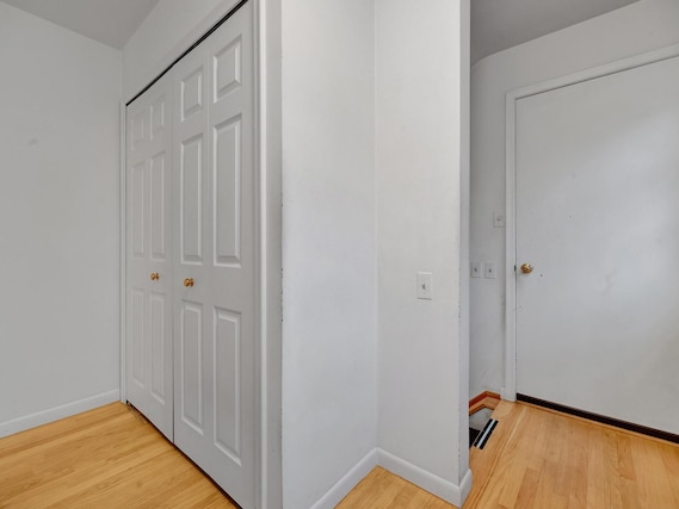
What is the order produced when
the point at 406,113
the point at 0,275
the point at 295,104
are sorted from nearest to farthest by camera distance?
the point at 295,104
the point at 406,113
the point at 0,275

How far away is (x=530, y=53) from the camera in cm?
215

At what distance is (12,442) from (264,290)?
1.87 meters

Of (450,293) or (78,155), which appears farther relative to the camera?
(78,155)

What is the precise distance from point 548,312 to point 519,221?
64cm

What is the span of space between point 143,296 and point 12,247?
743 millimetres

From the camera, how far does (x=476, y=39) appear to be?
2152mm

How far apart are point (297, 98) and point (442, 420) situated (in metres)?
1.43

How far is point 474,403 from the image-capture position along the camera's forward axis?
2173mm

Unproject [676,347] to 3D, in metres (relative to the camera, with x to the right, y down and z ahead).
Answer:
(1.82, 0.50, 1.70)

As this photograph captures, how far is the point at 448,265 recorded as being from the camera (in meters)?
1.31

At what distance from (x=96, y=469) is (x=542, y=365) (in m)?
2.61

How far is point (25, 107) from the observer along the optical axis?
181 centimetres

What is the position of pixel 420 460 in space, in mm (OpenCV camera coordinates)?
(359, 914, 1378)

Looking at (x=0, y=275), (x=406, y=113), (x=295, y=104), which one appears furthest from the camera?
(x=0, y=275)

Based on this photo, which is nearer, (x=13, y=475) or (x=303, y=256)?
(x=303, y=256)

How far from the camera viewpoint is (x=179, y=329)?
5.18 feet

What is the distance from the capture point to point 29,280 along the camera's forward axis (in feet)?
6.00

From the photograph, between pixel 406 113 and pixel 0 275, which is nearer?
pixel 406 113

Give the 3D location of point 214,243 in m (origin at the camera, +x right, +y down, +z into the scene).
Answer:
(-0.55, -0.05, 1.35)

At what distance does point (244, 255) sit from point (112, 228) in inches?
61.3

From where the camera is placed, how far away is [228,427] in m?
1.29

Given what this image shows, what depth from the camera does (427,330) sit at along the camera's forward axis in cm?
137
